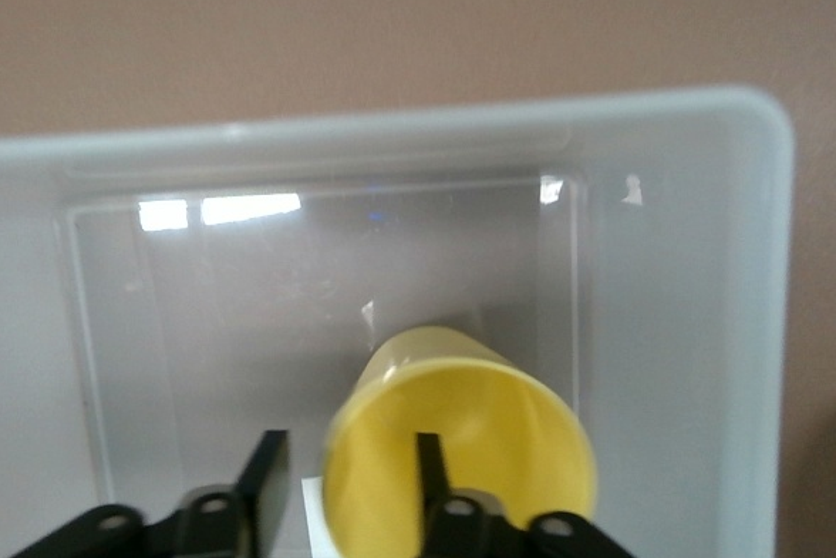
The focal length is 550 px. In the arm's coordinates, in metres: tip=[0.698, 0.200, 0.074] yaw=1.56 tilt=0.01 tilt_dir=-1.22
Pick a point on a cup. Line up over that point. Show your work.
Cup: pixel (495, 426)
Going straight down, the gripper lands at: (353, 468)
Offset right in the picture ≈ 0.054 m
Offset up in the picture ≈ -0.006 m, after correcting for the viewing angle (in raw pixels, the point is above the landing spot)
Picture right, in the arm's axes = (cos(yaw), sin(yaw)) = (cos(1.56), sin(1.56)) = (0.011, 1.000)
Picture up, in the arm's axes = (-sin(yaw), cos(yaw)) = (-1.000, 0.011)
Move = offset right × picture right + offset up × picture up = 0.054 × (0.011, 1.000) + (-0.006) × (-1.000, 0.011) = (0.007, 0.054) m
New position = tip + move = (0.698, 0.200) + (0.007, 0.054) = (0.705, 0.254) m
Length of the move = √(0.007² + 0.054²) = 0.054 m
Lined up already (within 0.02 m)? 0.054 ≥ 0.02, so no
